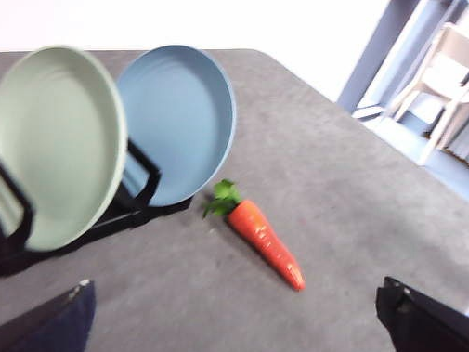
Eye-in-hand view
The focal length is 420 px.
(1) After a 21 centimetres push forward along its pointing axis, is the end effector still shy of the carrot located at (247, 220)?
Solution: yes
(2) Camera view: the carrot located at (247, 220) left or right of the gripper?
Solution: right
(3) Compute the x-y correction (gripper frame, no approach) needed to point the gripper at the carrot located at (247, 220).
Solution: right by 1.1 centimetres and down by 13.7 centimetres
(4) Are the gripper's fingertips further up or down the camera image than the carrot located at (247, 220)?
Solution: down
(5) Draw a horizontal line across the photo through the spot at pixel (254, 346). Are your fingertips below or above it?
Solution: above
